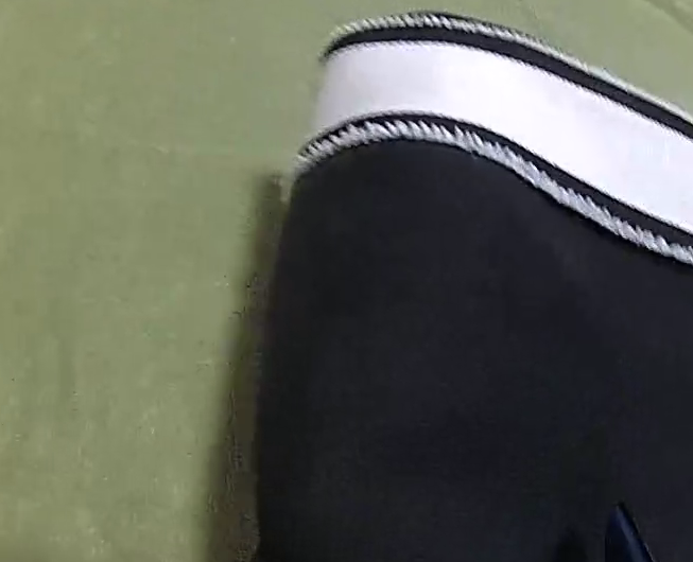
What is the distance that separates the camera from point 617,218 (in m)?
0.160

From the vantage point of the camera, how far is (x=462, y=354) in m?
0.128

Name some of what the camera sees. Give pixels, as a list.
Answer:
- white striped waistband (611, 139)

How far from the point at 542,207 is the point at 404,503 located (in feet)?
0.268

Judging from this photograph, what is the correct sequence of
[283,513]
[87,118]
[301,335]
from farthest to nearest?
1. [87,118]
2. [301,335]
3. [283,513]

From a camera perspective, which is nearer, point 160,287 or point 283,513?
point 283,513

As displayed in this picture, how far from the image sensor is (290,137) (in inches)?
8.90

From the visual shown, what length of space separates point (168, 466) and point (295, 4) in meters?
0.206

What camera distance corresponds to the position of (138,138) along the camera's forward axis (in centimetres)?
20.9

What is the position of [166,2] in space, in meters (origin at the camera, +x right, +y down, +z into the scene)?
(-0.080, -0.118, 0.254)

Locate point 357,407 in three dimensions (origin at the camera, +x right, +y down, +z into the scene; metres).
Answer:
(0.002, 0.023, 0.119)

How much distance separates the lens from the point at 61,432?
15.0cm

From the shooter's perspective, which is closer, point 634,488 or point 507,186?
point 634,488

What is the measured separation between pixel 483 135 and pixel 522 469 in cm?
8.2

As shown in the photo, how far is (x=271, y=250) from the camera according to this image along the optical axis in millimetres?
197

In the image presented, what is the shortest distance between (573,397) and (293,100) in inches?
6.10

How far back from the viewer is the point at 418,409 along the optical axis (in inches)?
4.71

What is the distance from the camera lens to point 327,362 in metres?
0.126
